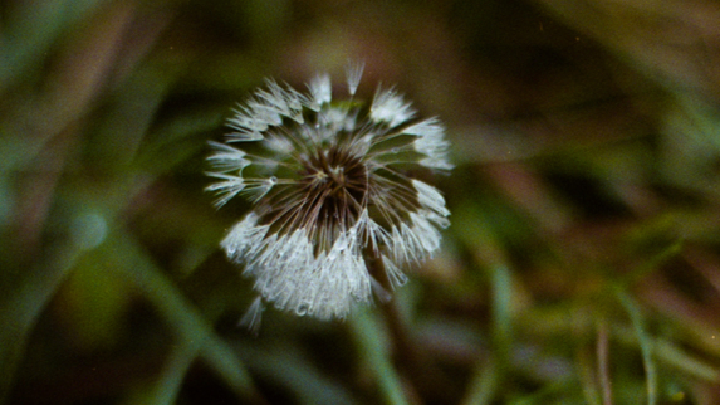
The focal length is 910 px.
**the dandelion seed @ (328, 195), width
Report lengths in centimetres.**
Maybe 3.8 centimetres.

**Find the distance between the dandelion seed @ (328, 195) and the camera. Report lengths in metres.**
0.138 metres from the camera.

